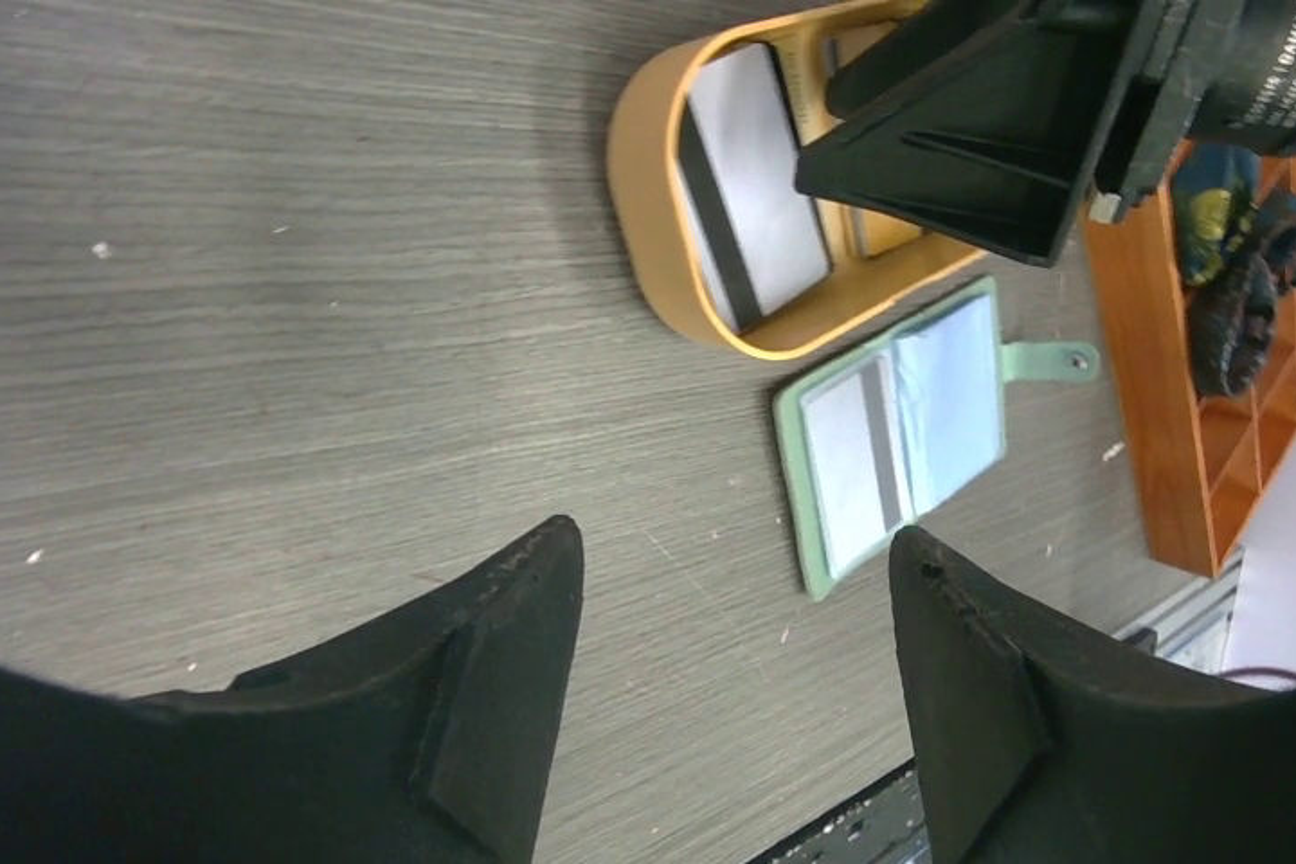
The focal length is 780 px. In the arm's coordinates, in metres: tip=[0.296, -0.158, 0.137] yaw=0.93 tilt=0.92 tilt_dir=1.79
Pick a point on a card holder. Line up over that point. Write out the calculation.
Card holder: at (890, 418)
Spot straight below the gripper: (479, 427)
Error right in the picture ≈ 0.188 m
Error up in the picture ≈ -0.022 m
Picture right, in the arm's axes = (cos(yaw), sin(yaw)) = (cos(0.93), sin(0.93)) = (0.598, 0.802)
Picture up, in the arm's axes = (-sin(yaw), cos(yaw)) = (-0.802, 0.598)
Move = error right × picture right + error up × picture up = 0.188 × (0.598, 0.802) + (-0.022) × (-0.802, 0.598) = (0.130, 0.138) m
Goal = tip + move = (0.296, -0.158) + (0.130, 0.138) = (0.426, -0.020) m
Length of the move = √(0.130² + 0.138²) = 0.190 m
Lined up before the move (within 0.02 m)? 0.190 ≥ 0.02, so no
